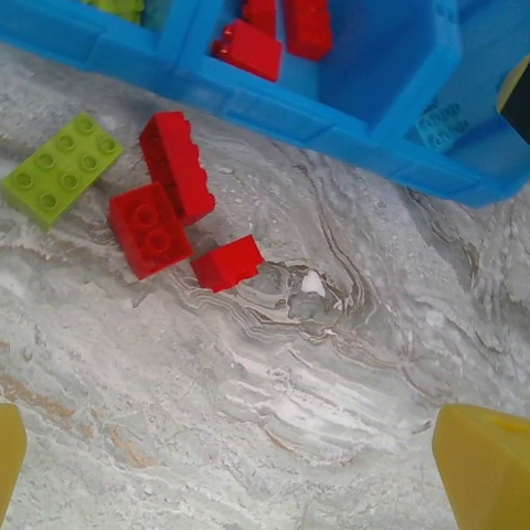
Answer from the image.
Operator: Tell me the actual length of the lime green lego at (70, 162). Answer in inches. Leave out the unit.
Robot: 2.6
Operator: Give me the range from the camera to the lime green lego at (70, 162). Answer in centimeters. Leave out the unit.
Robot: 23.6
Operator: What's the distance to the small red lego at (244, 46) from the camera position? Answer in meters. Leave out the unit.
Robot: 0.289
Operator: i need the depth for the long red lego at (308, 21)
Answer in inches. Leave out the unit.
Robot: 13.5
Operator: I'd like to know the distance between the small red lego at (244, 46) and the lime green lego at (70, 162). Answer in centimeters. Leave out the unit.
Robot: 14.4
